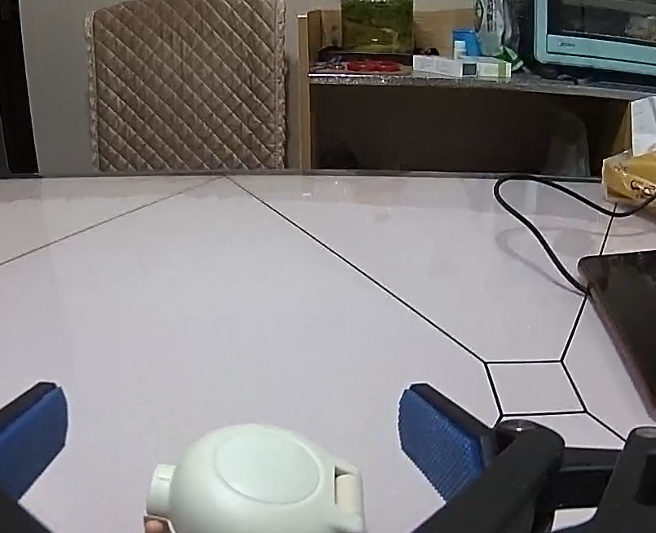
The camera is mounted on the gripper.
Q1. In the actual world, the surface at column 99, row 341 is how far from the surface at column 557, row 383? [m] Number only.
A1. 0.249

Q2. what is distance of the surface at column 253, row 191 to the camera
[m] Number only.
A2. 0.577

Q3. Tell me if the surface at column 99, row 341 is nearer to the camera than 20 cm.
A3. No.

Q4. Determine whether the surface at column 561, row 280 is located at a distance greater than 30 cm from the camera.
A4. Yes.

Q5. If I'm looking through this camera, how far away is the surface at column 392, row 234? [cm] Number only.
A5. 47.4

